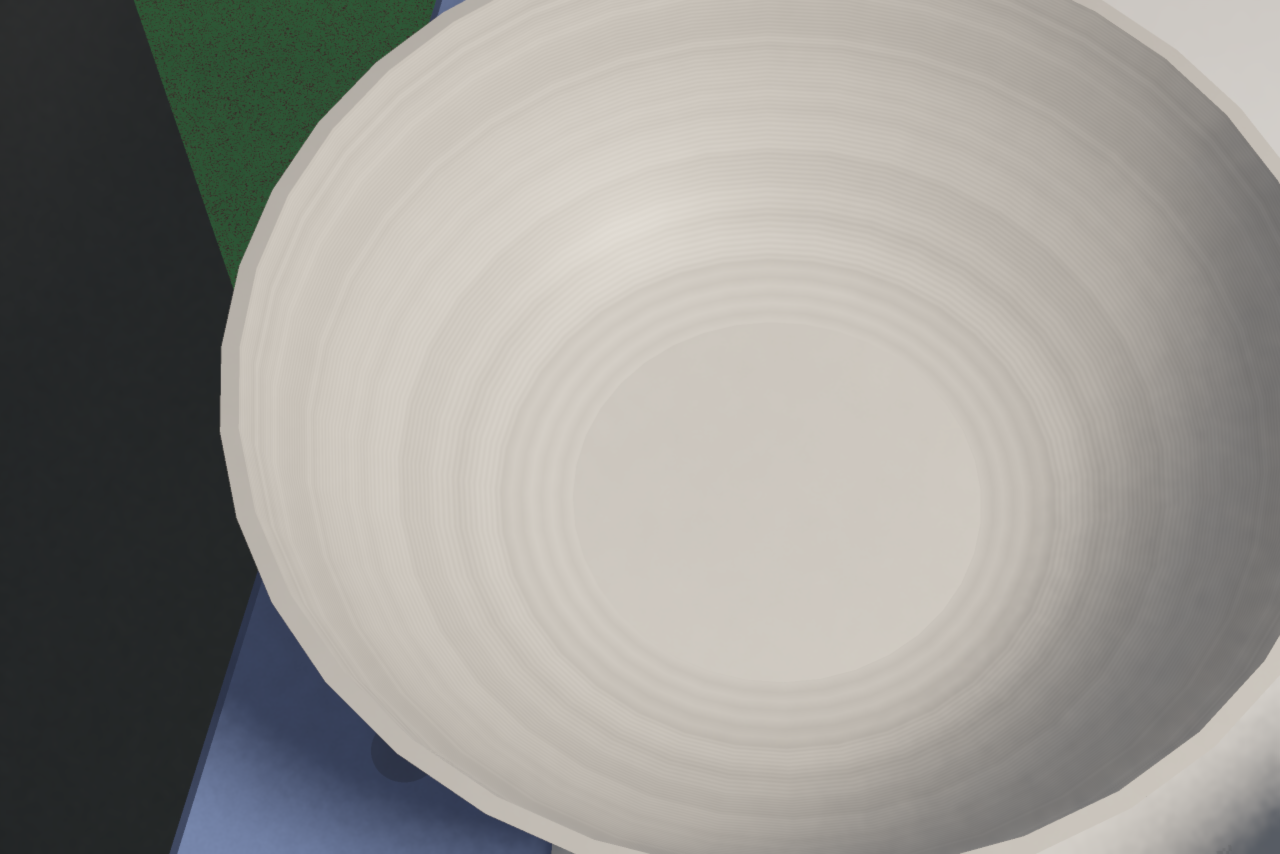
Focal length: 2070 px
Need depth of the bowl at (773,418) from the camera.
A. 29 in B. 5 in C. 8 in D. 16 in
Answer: D
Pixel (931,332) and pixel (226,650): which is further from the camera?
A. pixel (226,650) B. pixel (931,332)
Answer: A
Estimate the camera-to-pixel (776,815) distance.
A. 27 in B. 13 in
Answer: B
